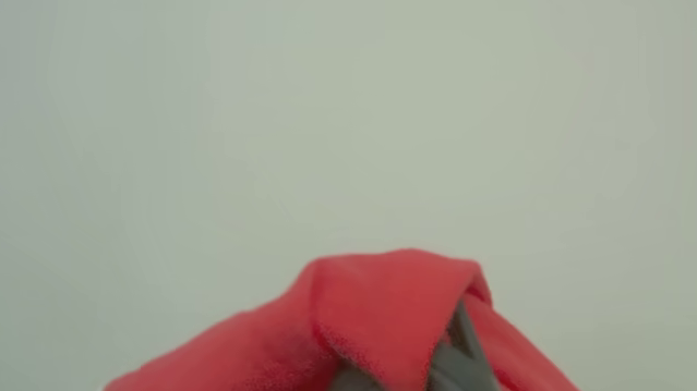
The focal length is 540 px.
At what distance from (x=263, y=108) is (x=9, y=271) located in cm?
51.0

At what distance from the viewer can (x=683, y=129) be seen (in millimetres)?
422

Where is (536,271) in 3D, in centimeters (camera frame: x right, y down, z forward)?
(17.8, 7.2, 49.3)

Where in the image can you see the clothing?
(385, 302)

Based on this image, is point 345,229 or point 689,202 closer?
point 689,202

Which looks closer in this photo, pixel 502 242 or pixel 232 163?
pixel 502 242

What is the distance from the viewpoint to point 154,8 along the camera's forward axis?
58.8 centimetres

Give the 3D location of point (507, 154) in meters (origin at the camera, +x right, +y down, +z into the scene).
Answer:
(0.144, -0.037, 0.484)

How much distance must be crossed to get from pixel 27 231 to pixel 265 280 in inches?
14.94

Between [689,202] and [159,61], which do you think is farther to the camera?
[159,61]

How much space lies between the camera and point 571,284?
0.483m

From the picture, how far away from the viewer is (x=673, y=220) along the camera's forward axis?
437mm

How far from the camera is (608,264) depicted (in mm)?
466

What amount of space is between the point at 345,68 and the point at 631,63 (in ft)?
0.818

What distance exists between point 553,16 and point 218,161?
1.208ft

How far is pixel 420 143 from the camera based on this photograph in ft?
1.685

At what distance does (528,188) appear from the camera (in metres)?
0.482

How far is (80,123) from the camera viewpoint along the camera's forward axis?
26.77 inches
